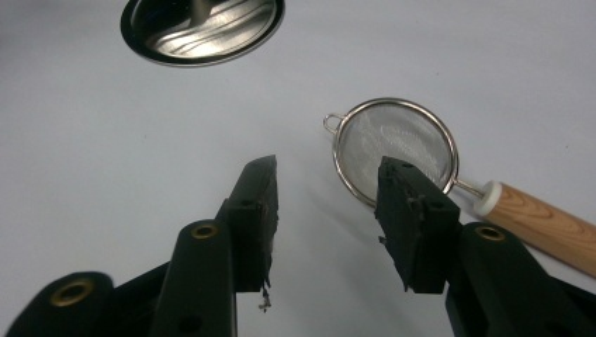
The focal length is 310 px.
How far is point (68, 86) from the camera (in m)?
0.24
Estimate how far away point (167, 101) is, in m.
0.23
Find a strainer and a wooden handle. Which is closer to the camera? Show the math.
Strainer: pixel (390, 128), depth ≈ 20.8 cm
Wooden handle: pixel (543, 225), depth ≈ 14.9 cm
Comparison: 14.9 < 20.8
Closer to the camera: wooden handle
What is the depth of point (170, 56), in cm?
24.6
